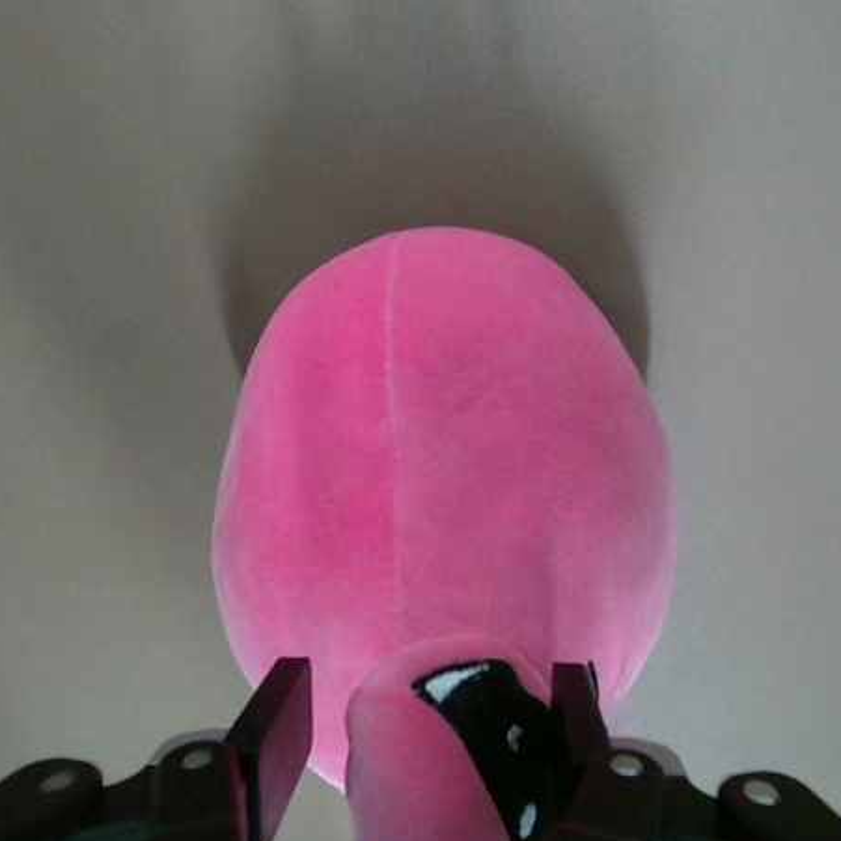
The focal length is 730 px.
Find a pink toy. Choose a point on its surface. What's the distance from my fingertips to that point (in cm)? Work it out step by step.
Where the fingertips would meet: pixel (428, 728), depth ≈ 16.4 cm
Pink toy: pixel (444, 513), depth ≈ 14.9 cm
Forward = object depth - fingertip depth = 14.9 - 16.4 = -1.5 cm
Right of the fingertips ≈ 0.4 cm
Down from the fingertips ≈ -5.0 cm
Distance = √(forward² + right² + down²) = √((-1.5)² + 0.4² + (-5.0)²) = 5.2 cm
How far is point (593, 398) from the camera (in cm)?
16.4
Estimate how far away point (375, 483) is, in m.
0.15
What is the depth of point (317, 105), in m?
0.21
